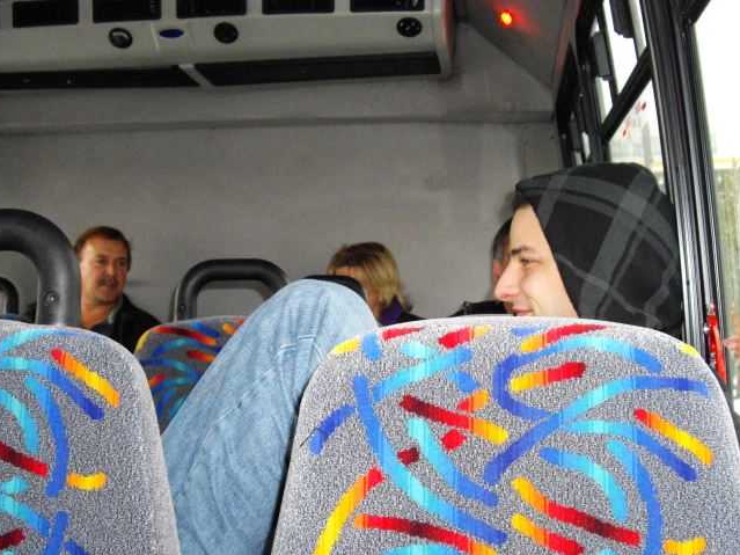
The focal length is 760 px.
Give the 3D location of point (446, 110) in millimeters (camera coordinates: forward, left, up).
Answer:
(4525, -455, 993)

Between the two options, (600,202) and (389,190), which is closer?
(600,202)

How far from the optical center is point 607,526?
22.7 inches

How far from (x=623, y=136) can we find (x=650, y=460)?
239cm

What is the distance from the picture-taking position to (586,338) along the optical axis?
0.58 m

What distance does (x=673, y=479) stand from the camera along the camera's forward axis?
1.85 feet

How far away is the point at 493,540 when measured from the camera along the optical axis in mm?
586

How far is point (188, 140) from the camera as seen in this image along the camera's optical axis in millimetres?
4942

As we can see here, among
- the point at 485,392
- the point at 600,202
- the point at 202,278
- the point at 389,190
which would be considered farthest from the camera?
the point at 389,190

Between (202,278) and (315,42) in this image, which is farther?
(315,42)

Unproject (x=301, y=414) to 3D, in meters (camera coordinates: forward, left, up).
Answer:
(0.60, 0.05, -0.11)

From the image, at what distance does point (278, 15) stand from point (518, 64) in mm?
1511

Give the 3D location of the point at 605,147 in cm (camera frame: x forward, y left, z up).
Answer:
(310, -96, 53)

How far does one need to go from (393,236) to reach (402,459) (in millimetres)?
4144

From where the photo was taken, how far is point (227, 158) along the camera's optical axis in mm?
4900

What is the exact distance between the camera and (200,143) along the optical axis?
4.93m

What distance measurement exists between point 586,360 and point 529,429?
7cm

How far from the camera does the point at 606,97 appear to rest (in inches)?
118

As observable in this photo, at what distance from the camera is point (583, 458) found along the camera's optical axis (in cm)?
58

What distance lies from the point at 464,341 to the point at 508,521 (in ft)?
0.46

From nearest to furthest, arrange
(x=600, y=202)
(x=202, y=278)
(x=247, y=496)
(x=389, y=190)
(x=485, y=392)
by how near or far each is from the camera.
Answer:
(x=485, y=392) → (x=247, y=496) → (x=600, y=202) → (x=202, y=278) → (x=389, y=190)

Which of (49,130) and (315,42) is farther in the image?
(49,130)

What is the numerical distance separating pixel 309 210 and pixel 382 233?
488 millimetres
